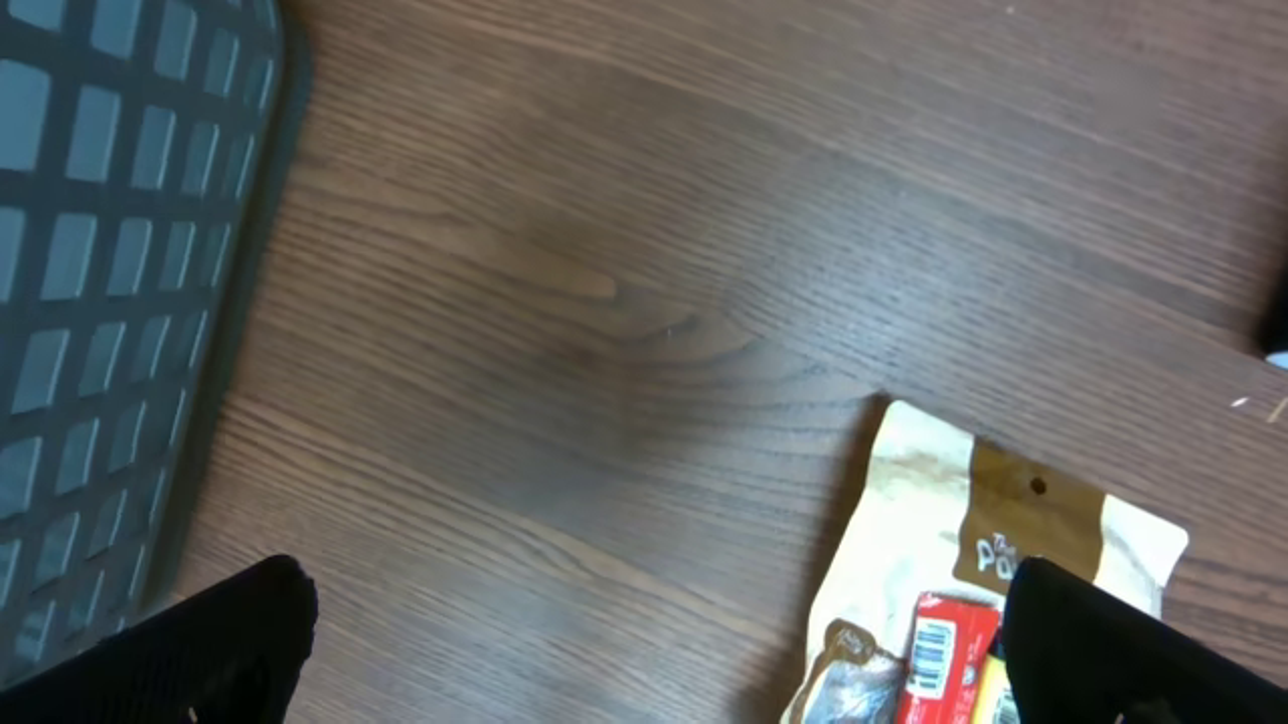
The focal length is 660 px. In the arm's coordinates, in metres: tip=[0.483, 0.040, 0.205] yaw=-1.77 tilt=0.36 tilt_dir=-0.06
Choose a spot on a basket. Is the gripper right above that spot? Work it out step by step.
Basket: at (101, 302)
Spot straight below the gripper: (667, 389)
Offset right in the picture ≈ -0.183 m
Offset up in the picture ≈ 0.041 m
Picture right, in the arm's axes = (cos(yaw), sin(yaw)) = (cos(-1.77), sin(-1.77)) = (-0.198, -0.980)
Picture up, in the arm's axes = (-sin(yaw), cos(yaw)) = (0.980, -0.198)
Move = offset right × picture right + offset up × picture up = -0.183 × (-0.198, -0.980) + 0.041 × (0.980, -0.198) = (0.076, 0.171) m
Target = tip + move = (0.483, 0.040) + (0.076, 0.171) = (0.559, 0.211) m
Distance to move = √(0.076² + 0.171²) = 0.187 m
Lined up (within 0.02 m)? 0.187 ≥ 0.02, so no
